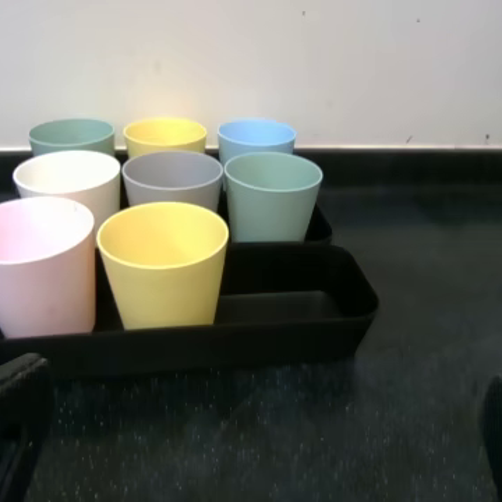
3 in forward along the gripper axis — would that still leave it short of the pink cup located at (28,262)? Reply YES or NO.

YES

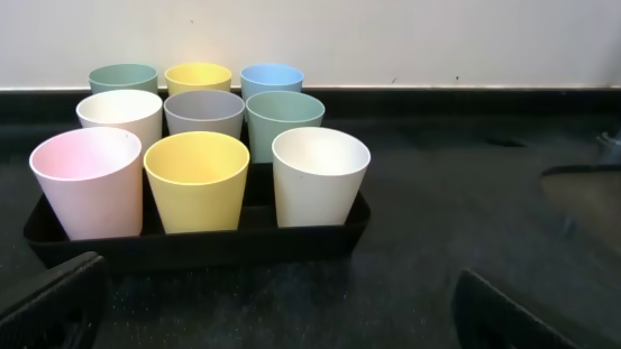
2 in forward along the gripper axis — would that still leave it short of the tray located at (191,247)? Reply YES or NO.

YES

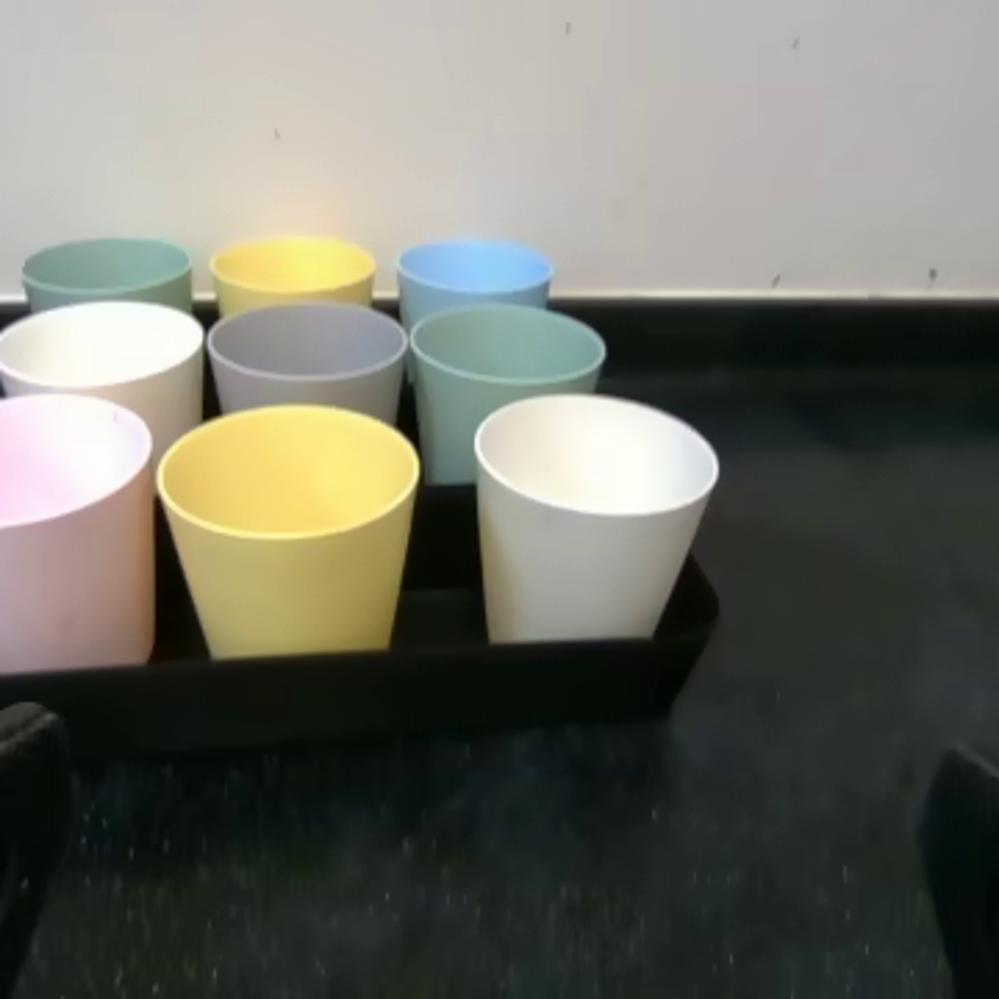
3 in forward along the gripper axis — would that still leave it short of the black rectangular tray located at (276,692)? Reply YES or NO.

YES

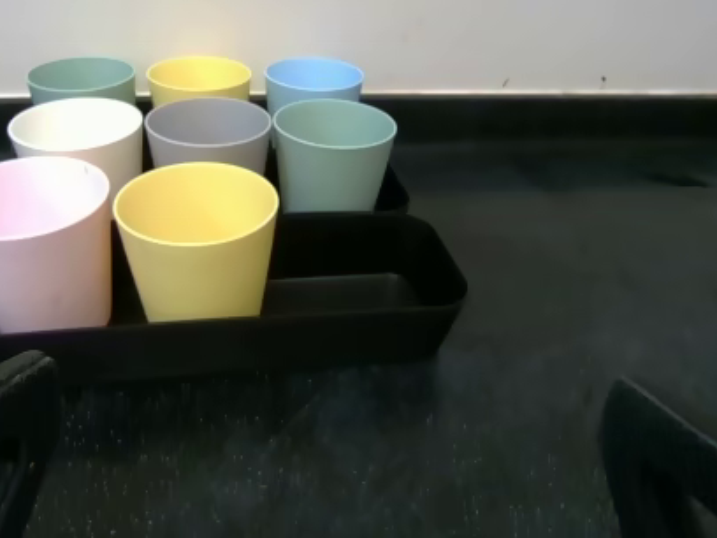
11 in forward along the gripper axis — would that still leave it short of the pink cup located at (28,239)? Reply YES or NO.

NO

